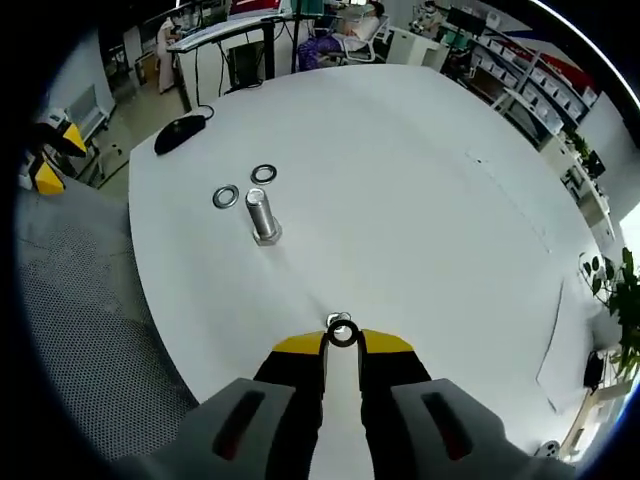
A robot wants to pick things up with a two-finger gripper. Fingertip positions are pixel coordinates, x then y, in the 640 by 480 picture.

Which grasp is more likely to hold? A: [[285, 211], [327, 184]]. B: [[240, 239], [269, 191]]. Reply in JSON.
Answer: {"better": "B", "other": "misses"}

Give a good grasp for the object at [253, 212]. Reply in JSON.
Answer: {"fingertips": [[233, 233], [291, 203]]}

